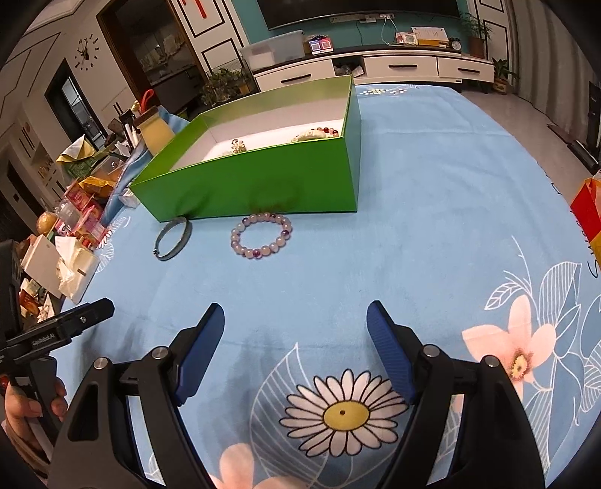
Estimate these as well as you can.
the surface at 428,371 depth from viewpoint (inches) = 2.5
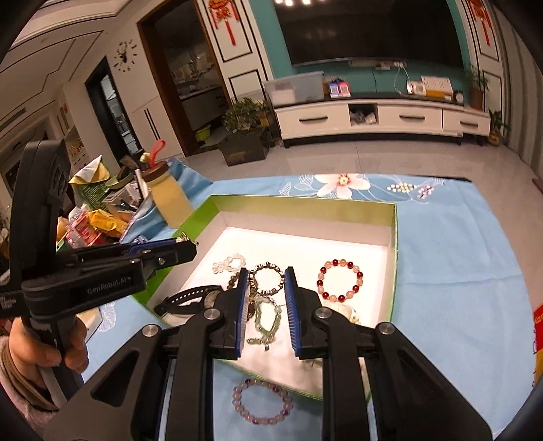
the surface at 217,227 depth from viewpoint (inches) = 13.8
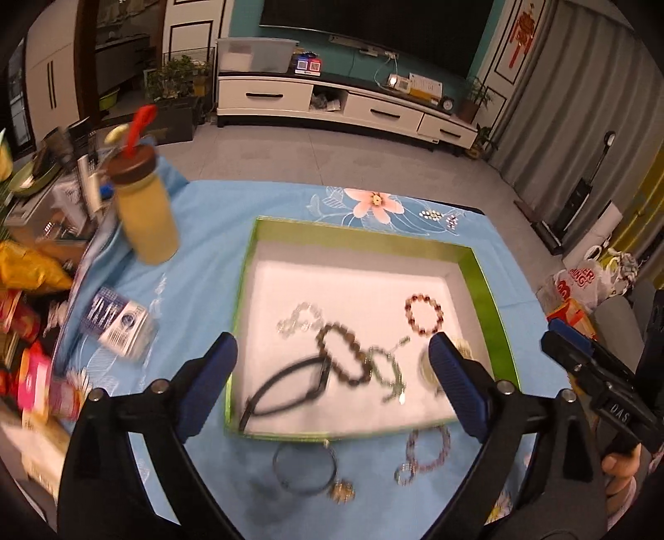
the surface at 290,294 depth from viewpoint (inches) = 11.4
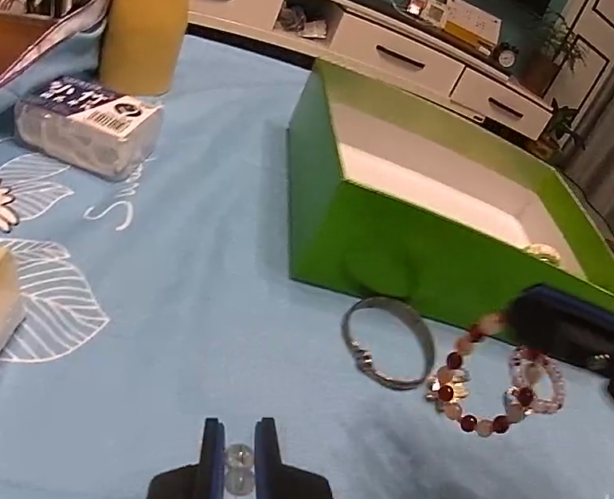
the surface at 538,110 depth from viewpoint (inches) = 86.2
